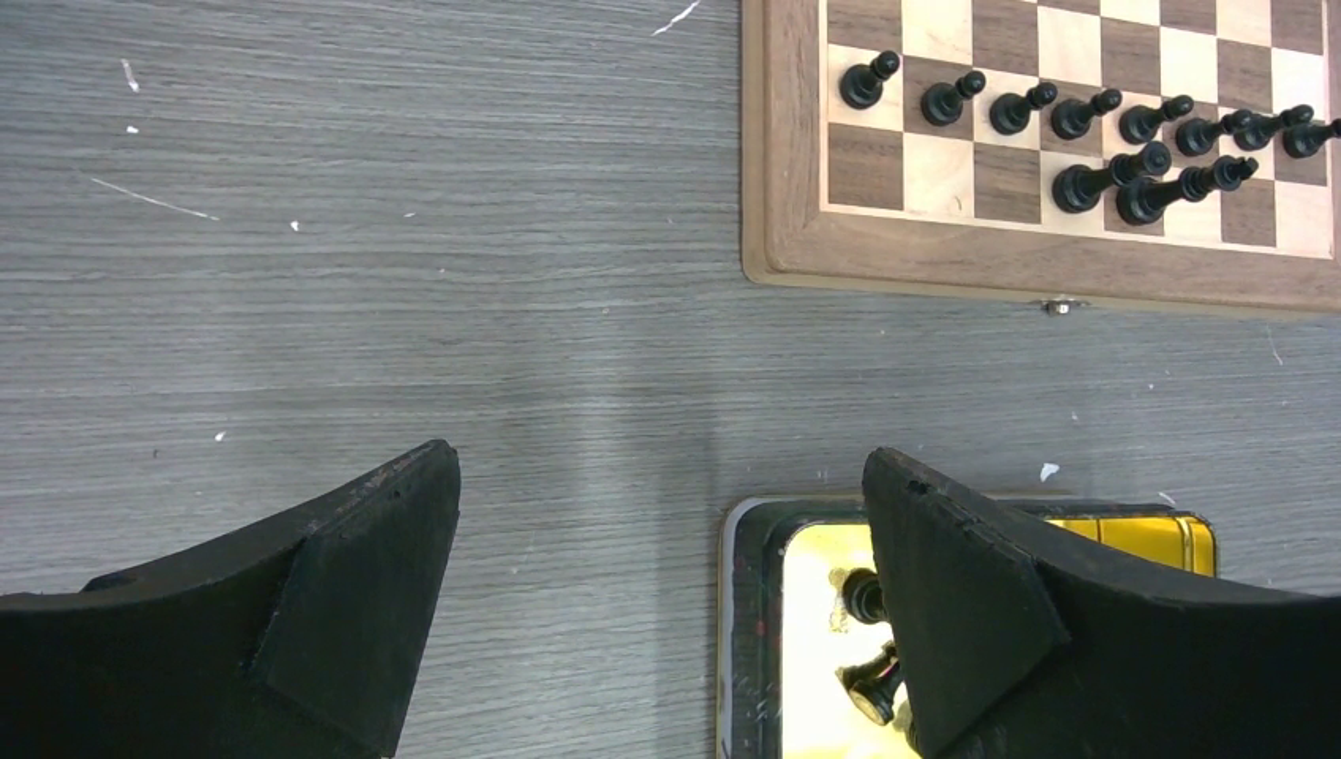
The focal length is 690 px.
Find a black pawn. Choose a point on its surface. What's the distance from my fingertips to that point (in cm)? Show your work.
Where the fingertips would meet: at (658, 466), depth ~ 14.9 cm
Black pawn: at (943, 98), depth ~ 25.2 cm
Forward = object depth - fingertip depth = 25.2 - 14.9 = 10.3 cm
Right of the fingertips ~ 10.4 cm
Down from the fingertips ~ -12.4 cm
Total distance = sqrt(forward**2 + right**2 + down**2) = sqrt(10.3**2 + 10.4**2 + (-12.4)**2) = 19.2 cm
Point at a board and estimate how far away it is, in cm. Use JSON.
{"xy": [895, 204], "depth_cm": 25.0}
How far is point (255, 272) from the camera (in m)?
0.222
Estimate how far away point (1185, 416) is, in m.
0.309
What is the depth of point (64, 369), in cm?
20.8
